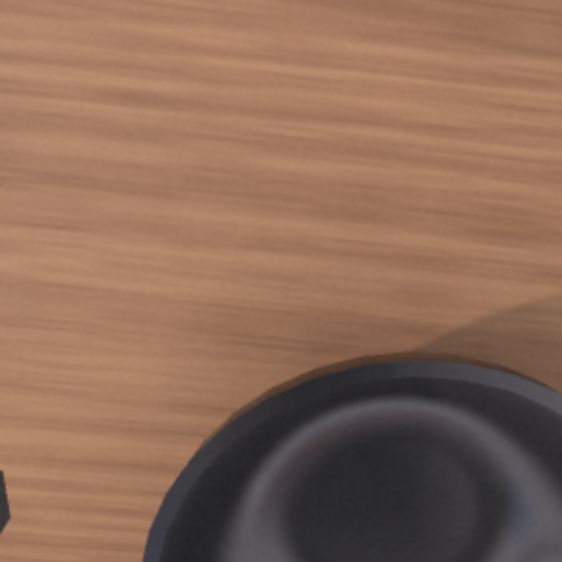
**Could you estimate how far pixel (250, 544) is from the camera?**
16.5 centimeters

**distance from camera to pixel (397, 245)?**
14.9 centimeters

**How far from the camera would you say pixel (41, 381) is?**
16.0 centimeters

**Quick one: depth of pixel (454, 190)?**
14.5 centimeters

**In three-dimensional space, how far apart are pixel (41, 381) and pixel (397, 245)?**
8.0 centimeters

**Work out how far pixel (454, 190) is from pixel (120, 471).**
9.4 centimeters

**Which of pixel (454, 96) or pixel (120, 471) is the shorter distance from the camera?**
Pixel (454, 96)

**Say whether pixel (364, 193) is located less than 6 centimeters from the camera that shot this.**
No

